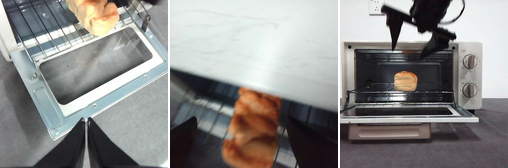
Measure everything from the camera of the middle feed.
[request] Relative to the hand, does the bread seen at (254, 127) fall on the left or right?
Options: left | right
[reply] right
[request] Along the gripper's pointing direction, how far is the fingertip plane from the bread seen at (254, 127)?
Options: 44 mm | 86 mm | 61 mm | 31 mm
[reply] 31 mm
